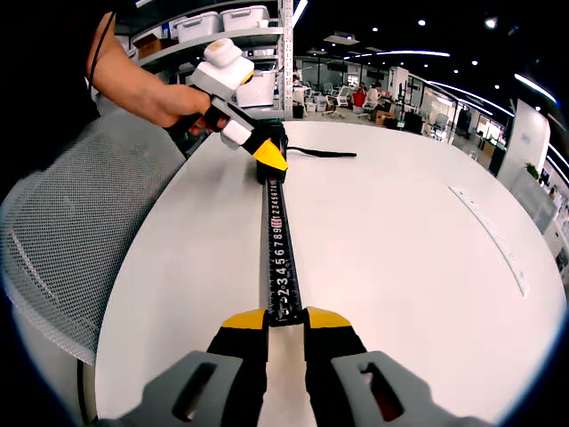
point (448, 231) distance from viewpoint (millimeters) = 202
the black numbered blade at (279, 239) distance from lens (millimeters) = 176
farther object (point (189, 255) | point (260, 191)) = point (260, 191)
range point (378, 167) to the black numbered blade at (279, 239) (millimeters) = 275
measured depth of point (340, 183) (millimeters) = 283
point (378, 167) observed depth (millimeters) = 335
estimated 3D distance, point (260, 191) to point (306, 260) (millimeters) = 132
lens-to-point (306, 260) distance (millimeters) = 178
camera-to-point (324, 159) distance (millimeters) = 351
